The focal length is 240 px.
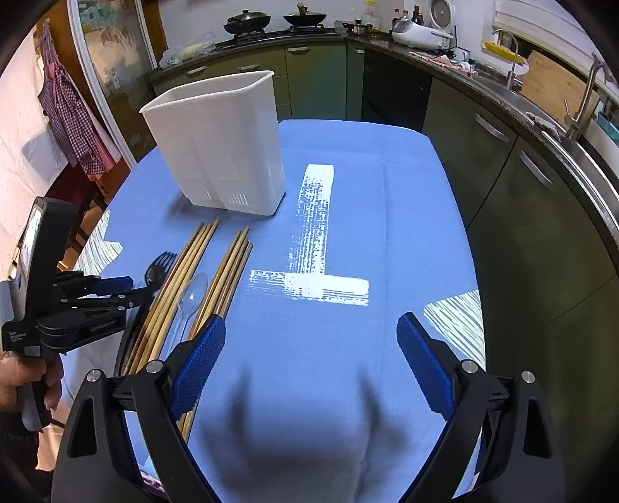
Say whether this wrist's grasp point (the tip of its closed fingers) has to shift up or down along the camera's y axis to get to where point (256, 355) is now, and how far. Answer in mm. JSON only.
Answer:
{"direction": "down", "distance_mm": 52}

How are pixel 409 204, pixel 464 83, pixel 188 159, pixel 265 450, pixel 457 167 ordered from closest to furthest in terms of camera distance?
pixel 265 450 < pixel 188 159 < pixel 409 204 < pixel 464 83 < pixel 457 167

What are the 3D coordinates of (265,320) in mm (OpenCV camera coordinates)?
(-38, 60, 212)

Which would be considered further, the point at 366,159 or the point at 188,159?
the point at 366,159

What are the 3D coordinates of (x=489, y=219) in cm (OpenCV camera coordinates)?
(54.4, -10.7, 55.1)

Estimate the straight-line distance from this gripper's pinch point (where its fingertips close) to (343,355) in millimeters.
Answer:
84

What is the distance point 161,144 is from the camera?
20.8 cm

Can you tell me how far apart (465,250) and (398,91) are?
0.94 m

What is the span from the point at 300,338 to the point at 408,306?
0.10 m

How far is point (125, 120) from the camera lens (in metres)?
0.81

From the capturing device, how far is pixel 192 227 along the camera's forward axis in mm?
282

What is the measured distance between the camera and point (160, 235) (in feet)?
0.92

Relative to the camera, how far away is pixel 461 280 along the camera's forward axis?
21.7cm

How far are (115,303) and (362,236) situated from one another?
26.1cm

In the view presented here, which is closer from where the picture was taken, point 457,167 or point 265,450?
point 265,450

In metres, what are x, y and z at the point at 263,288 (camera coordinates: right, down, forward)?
(-0.043, 0.032, 0.230)

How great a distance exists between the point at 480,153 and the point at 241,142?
0.68 meters

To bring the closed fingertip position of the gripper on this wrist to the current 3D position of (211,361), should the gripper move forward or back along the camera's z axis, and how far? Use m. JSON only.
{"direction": "back", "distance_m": 0.035}

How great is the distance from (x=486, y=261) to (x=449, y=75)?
0.60 m

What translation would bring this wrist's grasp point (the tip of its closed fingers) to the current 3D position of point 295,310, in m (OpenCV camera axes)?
(-0.012, 0.015, 0.086)

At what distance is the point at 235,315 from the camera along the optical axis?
0.22m

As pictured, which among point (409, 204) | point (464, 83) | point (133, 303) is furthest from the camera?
point (464, 83)

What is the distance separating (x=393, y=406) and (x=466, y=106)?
77.1 cm

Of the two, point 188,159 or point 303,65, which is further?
point 303,65

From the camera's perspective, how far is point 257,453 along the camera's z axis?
0.476 ft

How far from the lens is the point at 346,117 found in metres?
1.56

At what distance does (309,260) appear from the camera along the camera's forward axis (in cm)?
24.3
